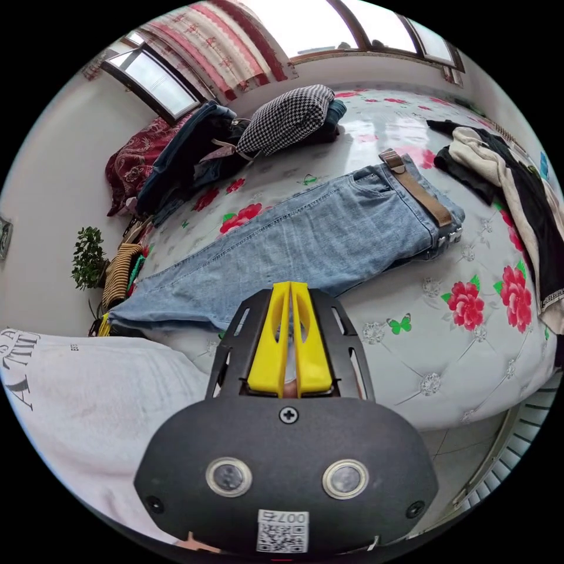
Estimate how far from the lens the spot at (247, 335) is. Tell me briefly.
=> 3.1 inches.
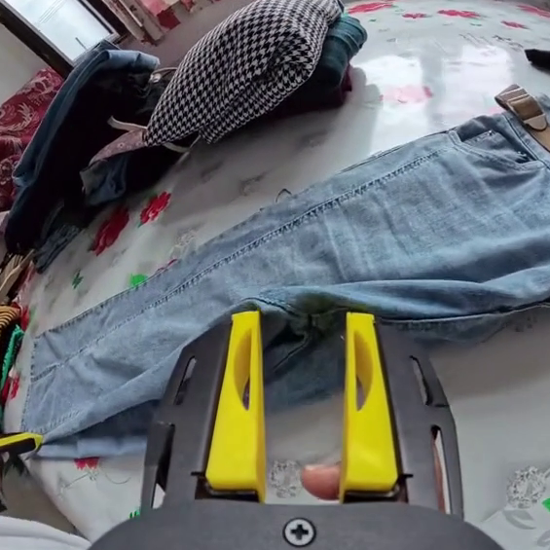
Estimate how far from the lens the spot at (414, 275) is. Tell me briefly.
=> 7.7 inches.
